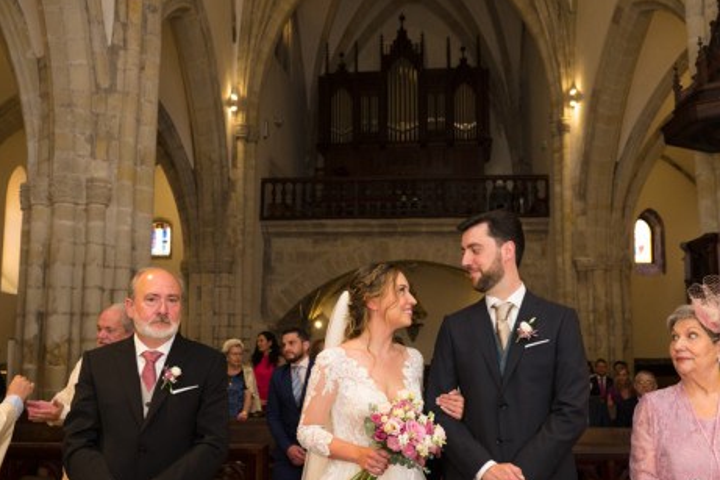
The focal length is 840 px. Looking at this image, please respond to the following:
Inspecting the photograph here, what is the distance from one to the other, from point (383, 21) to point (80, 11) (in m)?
15.0

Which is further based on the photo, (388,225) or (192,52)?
(388,225)

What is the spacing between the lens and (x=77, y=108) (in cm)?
907

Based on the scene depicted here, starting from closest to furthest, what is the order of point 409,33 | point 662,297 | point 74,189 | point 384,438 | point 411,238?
point 384,438, point 74,189, point 411,238, point 662,297, point 409,33

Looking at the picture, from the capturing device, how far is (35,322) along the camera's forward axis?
8.61m

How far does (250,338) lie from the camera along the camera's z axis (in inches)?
632

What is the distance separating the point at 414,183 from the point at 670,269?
707 centimetres

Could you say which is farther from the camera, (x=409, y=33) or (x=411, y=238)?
(x=409, y=33)

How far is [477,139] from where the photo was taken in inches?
812

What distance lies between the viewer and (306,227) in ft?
55.7

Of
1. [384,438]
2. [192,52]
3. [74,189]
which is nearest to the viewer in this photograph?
[384,438]

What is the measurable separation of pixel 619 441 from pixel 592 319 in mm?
8842

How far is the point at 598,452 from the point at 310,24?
19.0m

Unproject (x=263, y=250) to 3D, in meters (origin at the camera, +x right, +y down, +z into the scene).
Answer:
(-1.92, 0.22, 16.94)

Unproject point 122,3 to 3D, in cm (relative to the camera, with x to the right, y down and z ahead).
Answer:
(-263, -262, 965)

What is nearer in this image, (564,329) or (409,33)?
(564,329)

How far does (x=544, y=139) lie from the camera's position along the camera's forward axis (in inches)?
737

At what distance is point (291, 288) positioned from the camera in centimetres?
1679

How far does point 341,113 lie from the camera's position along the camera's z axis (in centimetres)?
2151

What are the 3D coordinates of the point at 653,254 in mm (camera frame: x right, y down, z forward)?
(7168, 342, 20313)

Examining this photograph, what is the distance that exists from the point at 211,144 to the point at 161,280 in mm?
12541

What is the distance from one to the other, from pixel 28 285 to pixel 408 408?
22.9 ft

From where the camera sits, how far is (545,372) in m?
2.80
